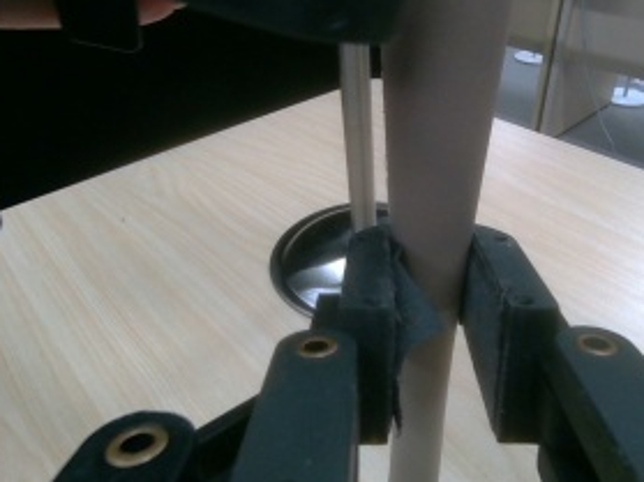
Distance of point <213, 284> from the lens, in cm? 37.8 centimetres, roughly.
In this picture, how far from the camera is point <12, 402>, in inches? About 12.3 inches.
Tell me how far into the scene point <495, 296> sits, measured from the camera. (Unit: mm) Its depth is about 75 millimetres.
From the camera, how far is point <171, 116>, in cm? Estimated at 61.5 centimetres.
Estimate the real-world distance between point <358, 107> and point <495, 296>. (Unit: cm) That's roughly 25.2 centimetres.
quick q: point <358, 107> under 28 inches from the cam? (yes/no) yes
